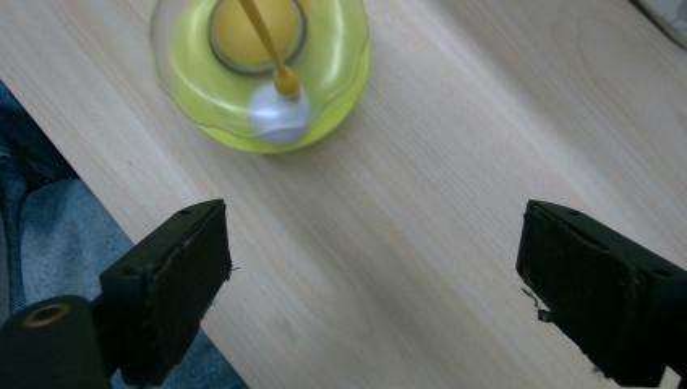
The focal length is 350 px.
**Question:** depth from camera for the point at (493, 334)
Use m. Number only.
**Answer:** 0.172

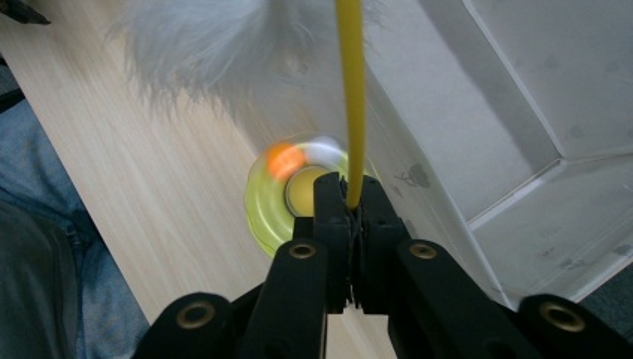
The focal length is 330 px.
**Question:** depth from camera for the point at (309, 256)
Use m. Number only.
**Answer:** 0.072

